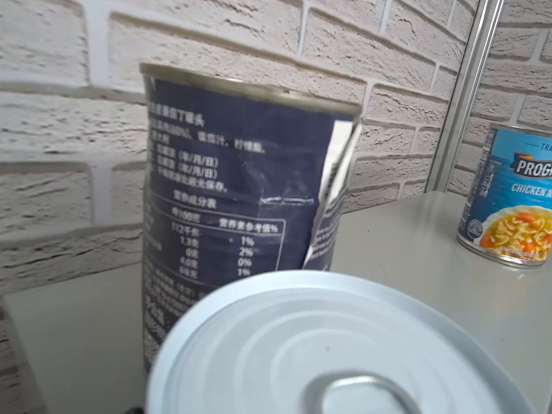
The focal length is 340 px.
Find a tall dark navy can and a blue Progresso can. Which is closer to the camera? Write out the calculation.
Tall dark navy can: pixel (250, 147), depth ~ 9.4 cm
Blue Progresso can: pixel (529, 172), depth ~ 28.9 cm
Depths: 9.4 < 28.9
Answer: tall dark navy can
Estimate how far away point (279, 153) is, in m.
0.10
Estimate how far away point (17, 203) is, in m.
0.22
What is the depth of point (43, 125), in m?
0.21
